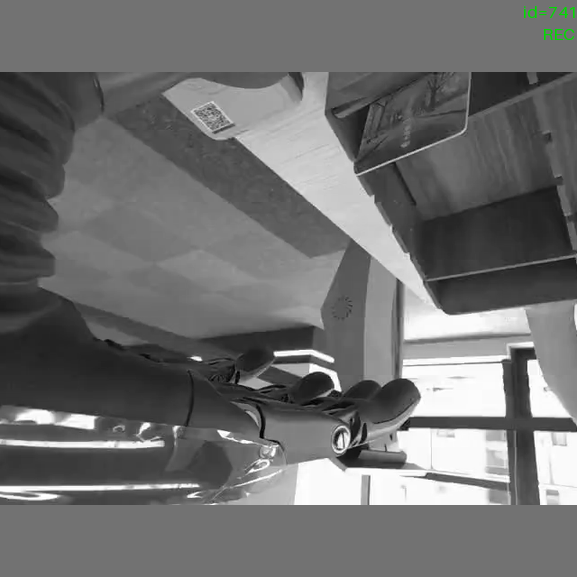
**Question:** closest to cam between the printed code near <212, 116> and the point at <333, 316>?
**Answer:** The printed code near <212, 116>, by the look of it.

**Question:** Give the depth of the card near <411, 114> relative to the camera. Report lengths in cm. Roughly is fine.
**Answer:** 18 cm, roughly.

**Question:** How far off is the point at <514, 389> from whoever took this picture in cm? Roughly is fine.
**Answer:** 308 cm from the camera.

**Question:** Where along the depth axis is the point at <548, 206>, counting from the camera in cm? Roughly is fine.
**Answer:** Somewhere near 24 cm.

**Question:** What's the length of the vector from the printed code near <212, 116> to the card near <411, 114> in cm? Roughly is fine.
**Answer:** Approximately 16 cm.

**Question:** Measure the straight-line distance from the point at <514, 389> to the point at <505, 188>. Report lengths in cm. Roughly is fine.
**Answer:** ~343 cm

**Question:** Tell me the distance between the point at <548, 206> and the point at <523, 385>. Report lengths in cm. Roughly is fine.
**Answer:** About 343 cm, straight-line.

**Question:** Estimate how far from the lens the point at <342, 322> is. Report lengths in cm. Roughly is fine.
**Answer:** Around 139 cm.

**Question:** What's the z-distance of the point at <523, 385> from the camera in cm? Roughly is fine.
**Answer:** It's about 305 cm away.

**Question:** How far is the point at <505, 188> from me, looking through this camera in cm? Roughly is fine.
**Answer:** Around 26 cm.

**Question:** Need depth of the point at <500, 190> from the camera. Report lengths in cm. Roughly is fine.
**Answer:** Around 26 cm.

